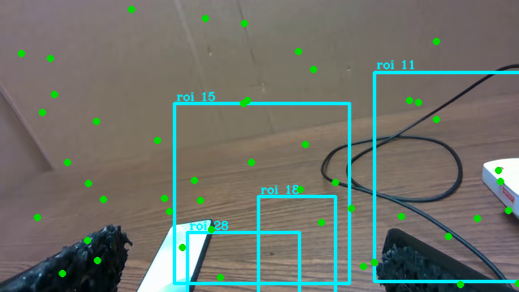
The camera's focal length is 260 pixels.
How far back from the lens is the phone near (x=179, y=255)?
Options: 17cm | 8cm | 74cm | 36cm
36cm
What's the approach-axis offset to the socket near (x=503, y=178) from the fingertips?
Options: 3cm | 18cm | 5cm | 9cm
18cm
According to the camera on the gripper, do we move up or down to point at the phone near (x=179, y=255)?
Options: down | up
down
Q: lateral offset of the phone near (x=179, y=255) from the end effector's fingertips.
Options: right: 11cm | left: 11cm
left: 11cm
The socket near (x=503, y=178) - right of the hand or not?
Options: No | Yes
Yes
